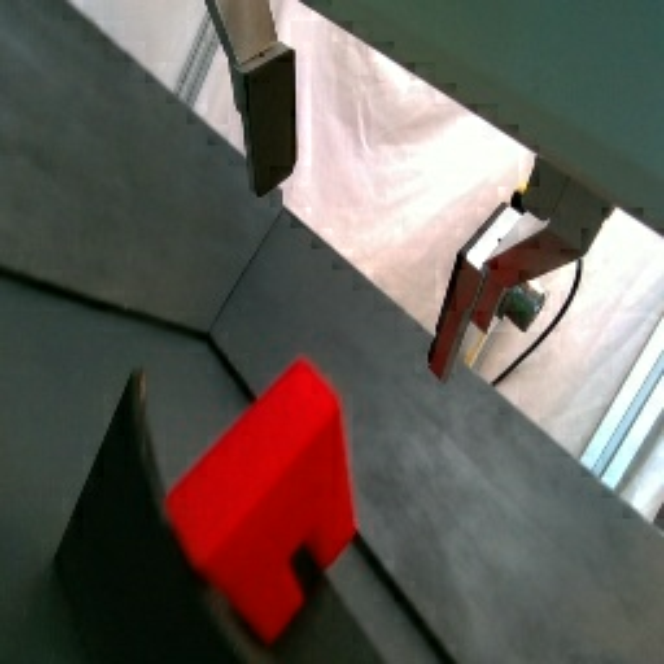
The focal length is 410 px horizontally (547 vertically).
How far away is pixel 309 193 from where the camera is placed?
73.0 centimetres

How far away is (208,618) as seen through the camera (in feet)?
0.42

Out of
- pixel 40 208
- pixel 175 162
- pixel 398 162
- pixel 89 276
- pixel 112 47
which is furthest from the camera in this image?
pixel 398 162

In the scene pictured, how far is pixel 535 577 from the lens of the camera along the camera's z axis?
32.6cm

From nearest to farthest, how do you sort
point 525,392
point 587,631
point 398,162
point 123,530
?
1. point 123,530
2. point 587,631
3. point 525,392
4. point 398,162

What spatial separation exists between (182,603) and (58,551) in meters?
0.08

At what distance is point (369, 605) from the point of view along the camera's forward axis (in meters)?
0.30

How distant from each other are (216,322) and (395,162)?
366mm

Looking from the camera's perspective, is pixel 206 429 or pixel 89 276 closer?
pixel 206 429

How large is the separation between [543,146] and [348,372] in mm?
378

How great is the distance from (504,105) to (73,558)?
196mm

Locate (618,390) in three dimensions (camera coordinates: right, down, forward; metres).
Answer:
(0.331, 0.047, 0.452)

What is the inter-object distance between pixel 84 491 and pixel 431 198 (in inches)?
22.23

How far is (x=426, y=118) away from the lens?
65.1 cm

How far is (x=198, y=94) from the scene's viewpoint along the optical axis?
89.6 centimetres

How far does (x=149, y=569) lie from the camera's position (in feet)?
0.47

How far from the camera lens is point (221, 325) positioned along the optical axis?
0.48 m

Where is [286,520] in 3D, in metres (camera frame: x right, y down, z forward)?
(-0.015, 0.054, 0.158)

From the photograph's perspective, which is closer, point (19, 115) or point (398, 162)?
point (19, 115)

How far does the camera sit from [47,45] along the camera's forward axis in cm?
34.9

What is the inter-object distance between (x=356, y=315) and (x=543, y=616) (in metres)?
0.29

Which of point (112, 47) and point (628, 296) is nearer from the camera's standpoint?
point (112, 47)

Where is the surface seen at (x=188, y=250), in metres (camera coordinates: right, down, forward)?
(-0.153, -0.071, 0.456)
